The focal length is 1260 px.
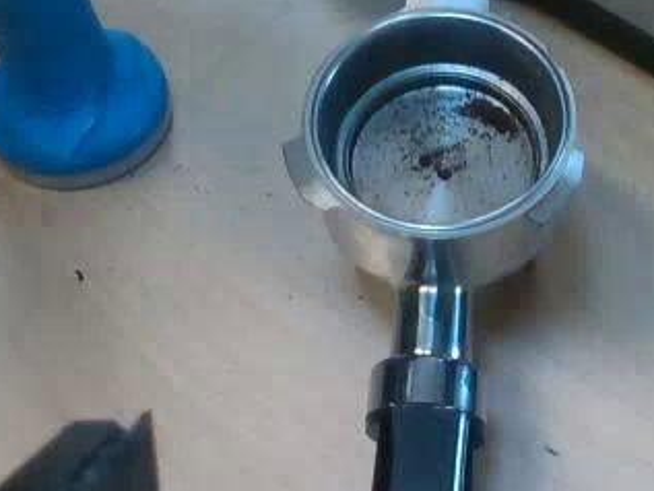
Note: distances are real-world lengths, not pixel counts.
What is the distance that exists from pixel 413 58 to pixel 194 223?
8.4cm

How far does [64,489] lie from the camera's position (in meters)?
0.096

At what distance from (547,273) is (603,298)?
0.052 ft

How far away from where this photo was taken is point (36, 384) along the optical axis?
1.051 ft

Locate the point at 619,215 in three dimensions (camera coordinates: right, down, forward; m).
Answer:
(0.078, -0.008, 0.330)

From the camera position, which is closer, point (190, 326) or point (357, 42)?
point (357, 42)

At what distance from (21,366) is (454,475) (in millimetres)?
119

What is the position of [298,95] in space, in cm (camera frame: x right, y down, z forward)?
(-0.8, -4.3, 36.3)

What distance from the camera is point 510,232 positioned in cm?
26.7

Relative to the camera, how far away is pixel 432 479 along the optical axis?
10.39 inches

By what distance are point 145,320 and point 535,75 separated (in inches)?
4.65

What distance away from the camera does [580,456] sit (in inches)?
11.58

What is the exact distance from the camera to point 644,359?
306mm

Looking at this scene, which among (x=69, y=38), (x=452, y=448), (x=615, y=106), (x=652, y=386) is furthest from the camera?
(x=615, y=106)

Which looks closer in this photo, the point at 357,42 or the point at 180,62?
the point at 357,42

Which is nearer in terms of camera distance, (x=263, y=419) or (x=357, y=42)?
(x=357, y=42)

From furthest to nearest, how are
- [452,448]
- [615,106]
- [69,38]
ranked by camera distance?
1. [615,106]
2. [69,38]
3. [452,448]

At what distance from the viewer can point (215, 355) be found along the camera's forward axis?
0.320 meters

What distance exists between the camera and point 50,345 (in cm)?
32.6

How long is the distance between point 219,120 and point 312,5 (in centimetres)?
5.0

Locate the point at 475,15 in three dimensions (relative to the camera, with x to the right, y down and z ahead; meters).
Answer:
(0.034, -0.052, 0.283)

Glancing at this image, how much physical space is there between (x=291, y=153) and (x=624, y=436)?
4.08 inches

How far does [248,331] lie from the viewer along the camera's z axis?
0.322 metres
